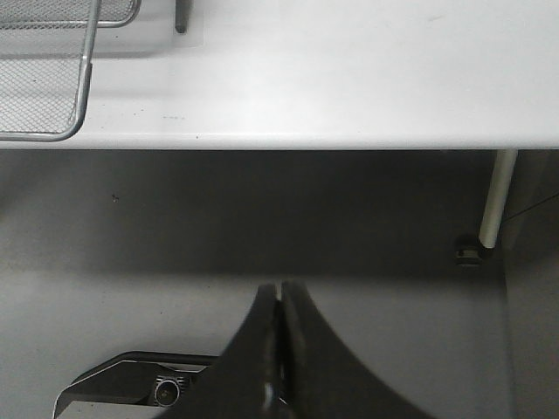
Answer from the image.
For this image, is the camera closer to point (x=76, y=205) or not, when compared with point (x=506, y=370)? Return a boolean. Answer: false
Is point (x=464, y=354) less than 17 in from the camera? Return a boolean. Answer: false
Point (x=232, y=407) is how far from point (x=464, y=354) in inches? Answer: approximately 44.8 in
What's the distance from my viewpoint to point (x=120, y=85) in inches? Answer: approximately 16.5 in
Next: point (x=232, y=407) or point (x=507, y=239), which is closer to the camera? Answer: point (x=232, y=407)
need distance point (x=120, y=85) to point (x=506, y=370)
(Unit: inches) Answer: approximately 41.5 in
